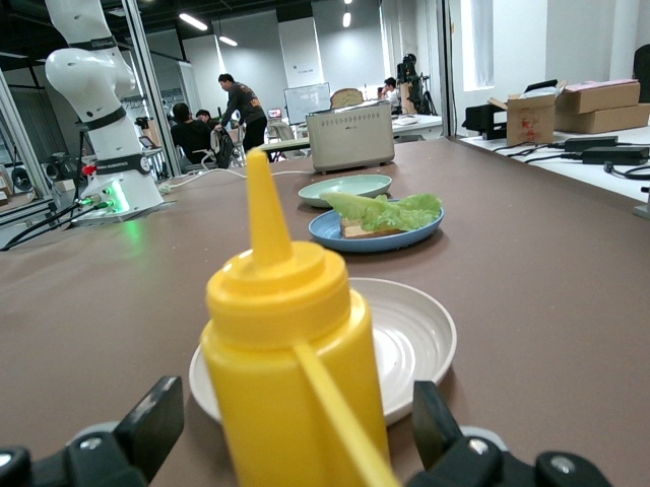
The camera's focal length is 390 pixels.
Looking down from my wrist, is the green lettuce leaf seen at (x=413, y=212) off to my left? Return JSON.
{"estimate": false}
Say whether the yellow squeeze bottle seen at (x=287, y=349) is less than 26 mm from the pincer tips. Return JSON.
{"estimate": false}
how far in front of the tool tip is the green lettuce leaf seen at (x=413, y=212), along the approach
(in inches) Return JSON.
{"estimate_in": 15.4}
